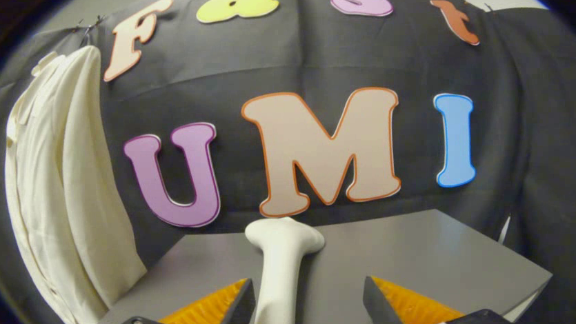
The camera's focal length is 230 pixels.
**Question:** Not the pixel distance, the real one: how far is pixel (458, 196) from pixel (456, 88), in centimeters?
**Answer:** Looks like 36.6 cm.

**Question:** Estimate the true distance between pixel (446, 180) and pixel (457, 194). Answer in centimeters.
**Answer:** About 7.2 cm apart.

**Question:** how about pixel (458, 196), is it farther than 20 cm from the camera
Write 1 for yes and 0 for no.
**Answer:** 1

**Question:** Please determine how far apart pixel (501, 165) and pixel (345, 199) are. Answer in centimeters.
**Answer:** Somewhere around 56.0 cm.

**Question:** What's the distance from my viewpoint to pixel (456, 88), in centimeters?
**Answer:** 48.7 cm or so.

**Question:** Depth estimate for pixel (345, 199), please. Answer in centimeters.
**Answer:** I'd estimate 52.8 cm.

